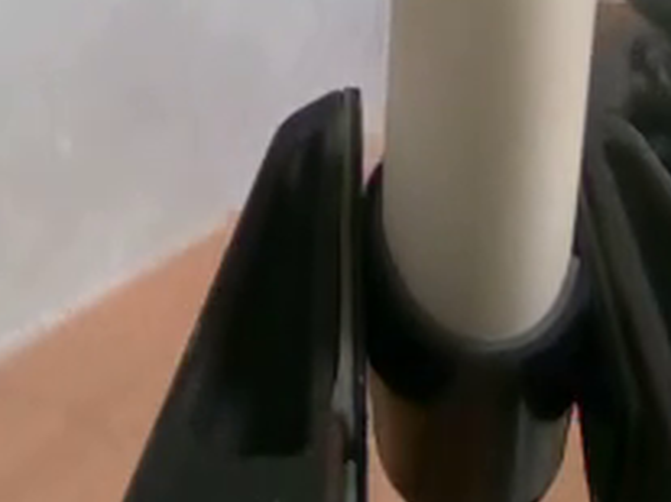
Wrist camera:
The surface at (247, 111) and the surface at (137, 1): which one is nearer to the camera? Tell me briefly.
The closer one is the surface at (137, 1).
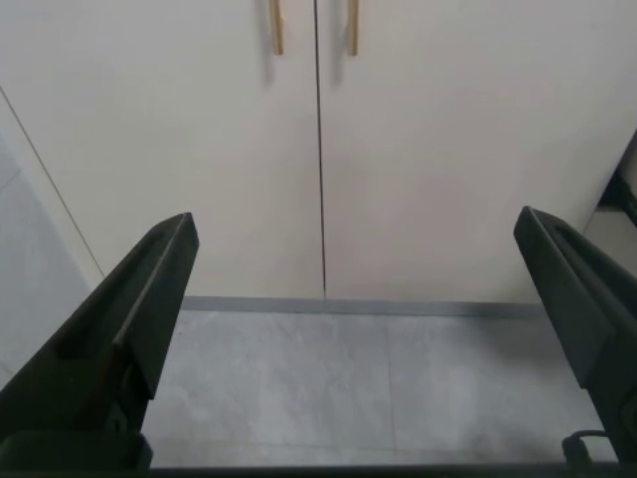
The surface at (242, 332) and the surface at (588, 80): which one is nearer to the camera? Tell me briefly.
The closer one is the surface at (588, 80).
